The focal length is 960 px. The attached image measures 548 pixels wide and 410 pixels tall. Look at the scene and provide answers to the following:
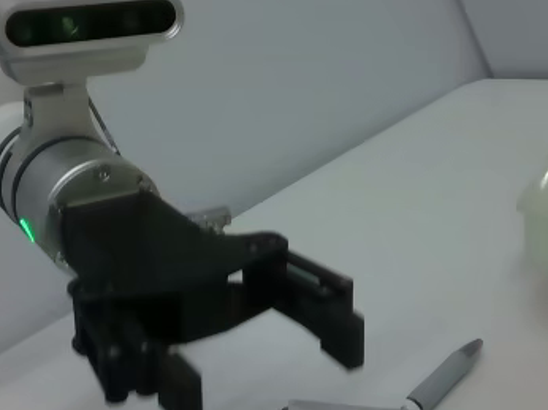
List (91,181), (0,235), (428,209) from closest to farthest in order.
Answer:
(91,181) → (428,209) → (0,235)

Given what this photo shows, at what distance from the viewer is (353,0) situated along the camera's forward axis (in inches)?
36.59

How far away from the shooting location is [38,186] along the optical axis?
443 mm

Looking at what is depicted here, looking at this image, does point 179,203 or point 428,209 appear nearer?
point 428,209

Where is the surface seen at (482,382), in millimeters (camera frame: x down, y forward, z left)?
(87, 476, -102)

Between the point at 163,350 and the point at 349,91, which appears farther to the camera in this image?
the point at 349,91

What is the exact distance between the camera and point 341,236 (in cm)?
74.2

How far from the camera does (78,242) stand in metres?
0.403

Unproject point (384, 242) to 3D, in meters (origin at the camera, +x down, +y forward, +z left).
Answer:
(0.027, 0.695, -0.080)

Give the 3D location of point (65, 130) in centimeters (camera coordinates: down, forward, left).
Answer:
(-3.6, 46.6, 10.1)

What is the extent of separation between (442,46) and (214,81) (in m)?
0.239

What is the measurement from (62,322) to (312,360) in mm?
348

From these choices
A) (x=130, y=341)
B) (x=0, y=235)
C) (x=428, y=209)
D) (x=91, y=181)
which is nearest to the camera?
(x=130, y=341)

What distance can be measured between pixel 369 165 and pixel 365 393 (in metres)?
0.386

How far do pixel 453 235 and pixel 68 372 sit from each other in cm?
31.0

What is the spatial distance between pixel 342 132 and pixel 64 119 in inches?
20.53

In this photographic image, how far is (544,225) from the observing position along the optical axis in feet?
1.626

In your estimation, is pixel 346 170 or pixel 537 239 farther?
pixel 346 170

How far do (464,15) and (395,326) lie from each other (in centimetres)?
48.5

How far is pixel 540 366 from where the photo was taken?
0.466m

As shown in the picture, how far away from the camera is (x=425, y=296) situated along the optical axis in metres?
0.585

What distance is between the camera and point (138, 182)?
442mm

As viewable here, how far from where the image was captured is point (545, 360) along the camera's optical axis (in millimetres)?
468
